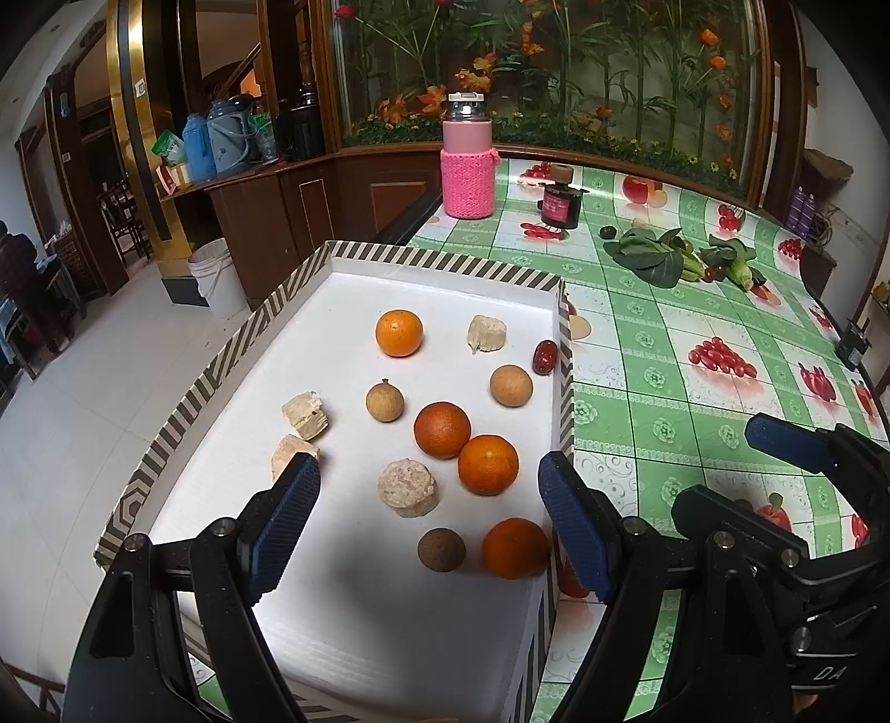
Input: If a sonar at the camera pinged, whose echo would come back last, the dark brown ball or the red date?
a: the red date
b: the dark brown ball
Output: a
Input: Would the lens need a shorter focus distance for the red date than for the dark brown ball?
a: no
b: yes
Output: a
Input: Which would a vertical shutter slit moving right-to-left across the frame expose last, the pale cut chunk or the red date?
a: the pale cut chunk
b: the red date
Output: a
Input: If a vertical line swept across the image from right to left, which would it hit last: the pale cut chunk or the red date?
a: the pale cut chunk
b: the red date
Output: a
